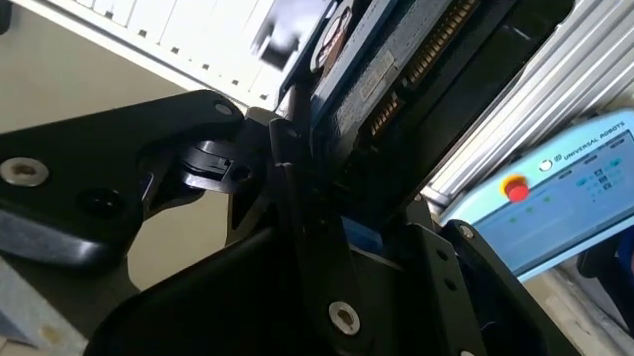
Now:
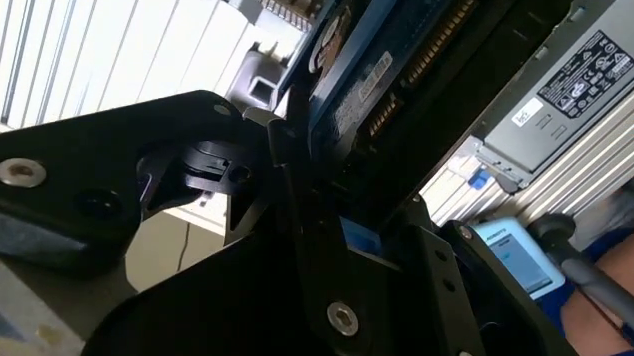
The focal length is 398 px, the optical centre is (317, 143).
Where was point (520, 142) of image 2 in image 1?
out of view
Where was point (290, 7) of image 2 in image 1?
out of view
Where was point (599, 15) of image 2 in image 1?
out of view
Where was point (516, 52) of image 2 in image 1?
on the gripper
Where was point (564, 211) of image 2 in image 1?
out of view
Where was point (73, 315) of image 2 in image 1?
on the gripper
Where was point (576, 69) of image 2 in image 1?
out of view
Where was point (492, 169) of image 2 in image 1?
out of view
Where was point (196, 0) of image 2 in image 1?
out of view
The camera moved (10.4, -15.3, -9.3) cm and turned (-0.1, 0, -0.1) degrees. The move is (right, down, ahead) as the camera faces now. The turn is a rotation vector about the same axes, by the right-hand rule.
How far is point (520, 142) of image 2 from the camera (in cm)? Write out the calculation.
Same point in image 1: out of view, so can't triangulate
Estimated depth ≈ 35.4 cm
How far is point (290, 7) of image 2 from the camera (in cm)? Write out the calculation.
Same point in image 1: out of view, so can't triangulate
Estimated depth ≈ 40.1 cm
